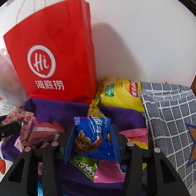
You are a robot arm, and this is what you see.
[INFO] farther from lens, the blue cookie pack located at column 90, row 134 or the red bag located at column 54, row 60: the red bag
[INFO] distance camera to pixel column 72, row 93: 21.9 cm
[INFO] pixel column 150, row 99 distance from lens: 20.1 cm
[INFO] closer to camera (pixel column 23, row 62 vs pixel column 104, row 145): pixel column 104, row 145
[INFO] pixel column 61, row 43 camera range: 13.6 cm
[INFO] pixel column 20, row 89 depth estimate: 24.5 cm
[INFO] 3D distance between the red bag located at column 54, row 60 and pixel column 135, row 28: 23.8 cm
